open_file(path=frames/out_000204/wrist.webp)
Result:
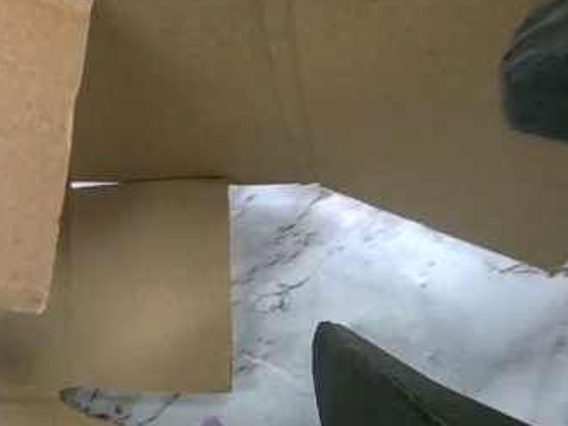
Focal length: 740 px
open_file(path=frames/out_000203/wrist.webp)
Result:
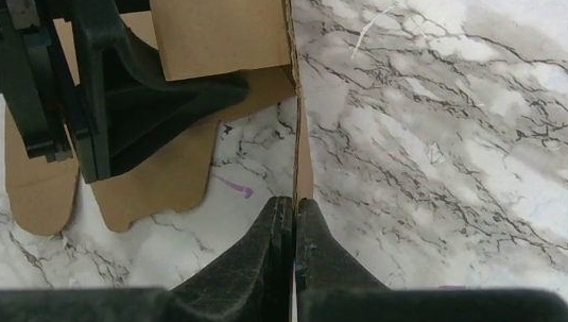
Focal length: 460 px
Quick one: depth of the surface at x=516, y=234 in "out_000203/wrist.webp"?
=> 0.209 m
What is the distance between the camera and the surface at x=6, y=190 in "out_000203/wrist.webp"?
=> 0.288 m
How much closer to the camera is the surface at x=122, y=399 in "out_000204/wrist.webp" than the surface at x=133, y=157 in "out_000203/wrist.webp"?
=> 0.043 m
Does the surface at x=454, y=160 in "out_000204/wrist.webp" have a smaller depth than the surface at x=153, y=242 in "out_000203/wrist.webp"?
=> yes
